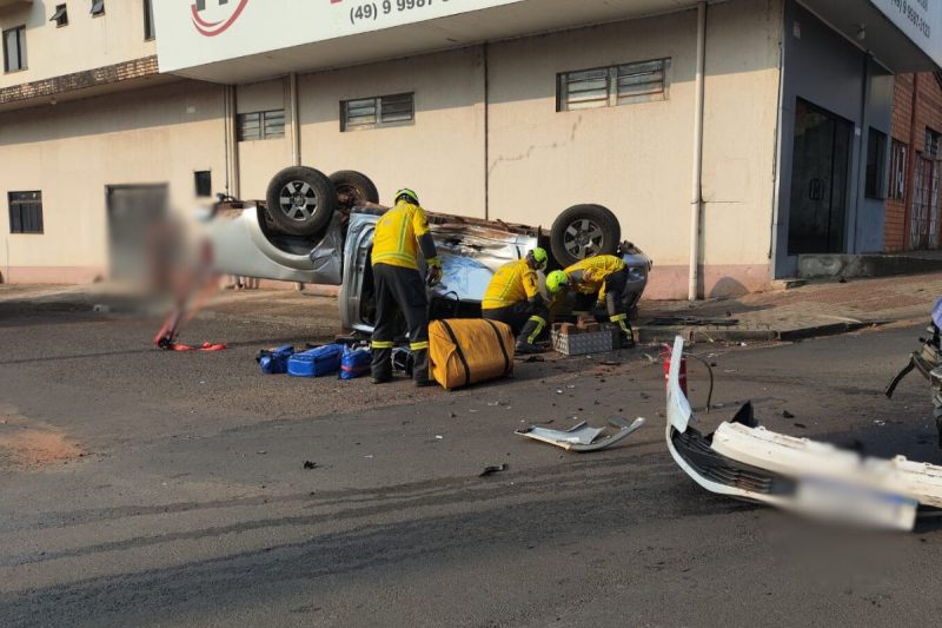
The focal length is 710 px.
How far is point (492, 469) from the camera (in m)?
4.477
